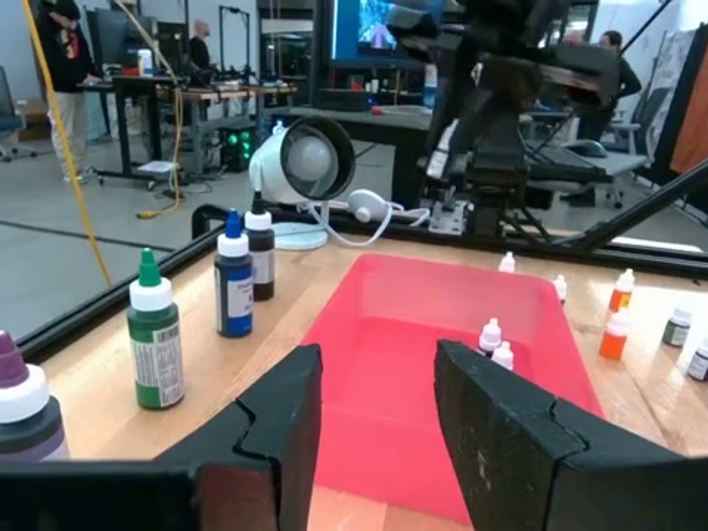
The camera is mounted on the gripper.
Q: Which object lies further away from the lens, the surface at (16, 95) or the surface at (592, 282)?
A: The surface at (16, 95).
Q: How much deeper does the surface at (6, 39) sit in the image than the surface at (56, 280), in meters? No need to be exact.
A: 1.8 m.
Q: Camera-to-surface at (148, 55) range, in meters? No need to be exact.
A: 3.4 m.
